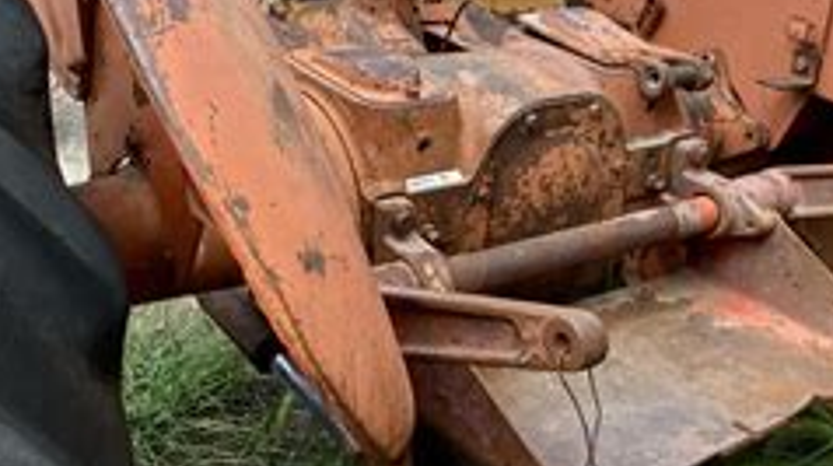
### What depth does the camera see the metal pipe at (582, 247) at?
251.2 centimetres

